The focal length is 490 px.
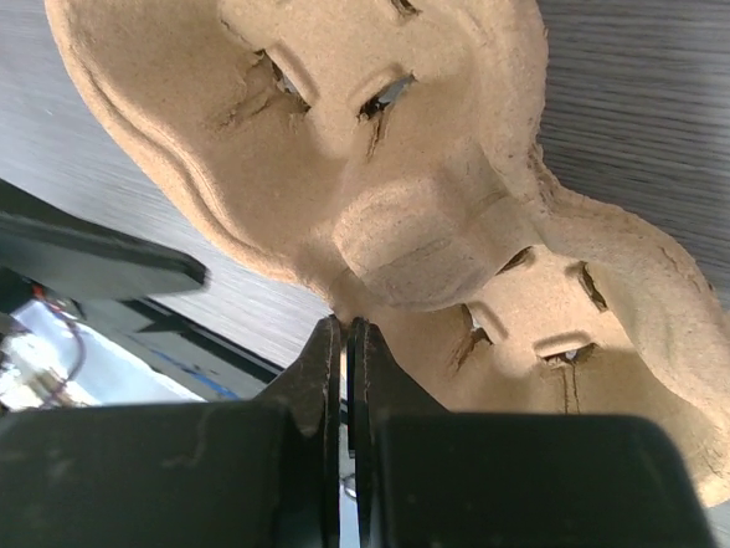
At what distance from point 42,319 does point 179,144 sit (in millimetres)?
769

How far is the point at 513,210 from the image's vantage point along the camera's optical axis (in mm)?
113

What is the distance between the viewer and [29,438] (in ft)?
0.108

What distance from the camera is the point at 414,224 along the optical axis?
0.113 m

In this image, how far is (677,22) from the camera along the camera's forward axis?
116 mm

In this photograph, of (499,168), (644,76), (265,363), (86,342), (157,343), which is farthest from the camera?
(86,342)

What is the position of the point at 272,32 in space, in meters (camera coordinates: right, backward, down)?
(-0.026, -0.136, -0.068)

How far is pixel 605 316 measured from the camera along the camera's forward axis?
152 millimetres

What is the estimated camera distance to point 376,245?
0.391 ft

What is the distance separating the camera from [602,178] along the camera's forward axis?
0.149m

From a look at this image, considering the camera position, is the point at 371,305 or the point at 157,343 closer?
the point at 371,305

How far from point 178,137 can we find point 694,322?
0.132 m

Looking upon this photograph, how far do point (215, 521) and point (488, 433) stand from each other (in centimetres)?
1.9

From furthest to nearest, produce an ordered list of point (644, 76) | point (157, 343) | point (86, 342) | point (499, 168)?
1. point (86, 342)
2. point (157, 343)
3. point (644, 76)
4. point (499, 168)

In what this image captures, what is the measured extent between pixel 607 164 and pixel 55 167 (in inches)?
15.21

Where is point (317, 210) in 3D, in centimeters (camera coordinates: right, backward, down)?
(-1.4, -13.8, -1.8)

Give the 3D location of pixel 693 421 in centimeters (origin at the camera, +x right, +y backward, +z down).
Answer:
(8.7, -12.7, 3.9)

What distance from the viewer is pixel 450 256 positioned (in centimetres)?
11.9

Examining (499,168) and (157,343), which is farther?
(157,343)

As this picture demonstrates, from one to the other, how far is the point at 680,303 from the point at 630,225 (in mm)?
21

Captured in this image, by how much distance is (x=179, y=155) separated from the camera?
128 millimetres

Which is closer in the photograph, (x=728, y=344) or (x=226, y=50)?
(x=728, y=344)

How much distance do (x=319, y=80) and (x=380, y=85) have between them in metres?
0.020
